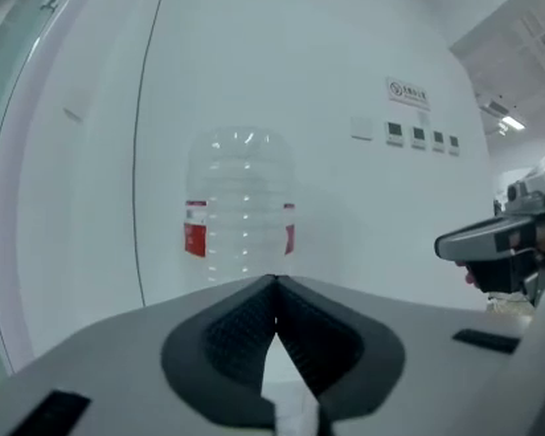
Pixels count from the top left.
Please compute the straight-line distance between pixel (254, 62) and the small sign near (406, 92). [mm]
676 mm.

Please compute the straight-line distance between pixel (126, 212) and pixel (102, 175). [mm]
148 mm.

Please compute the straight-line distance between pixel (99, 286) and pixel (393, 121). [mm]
1211 mm.

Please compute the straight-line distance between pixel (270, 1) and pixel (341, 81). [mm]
494 mm.

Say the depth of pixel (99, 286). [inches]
20.5 in.

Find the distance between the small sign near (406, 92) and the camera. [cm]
67.5 cm.

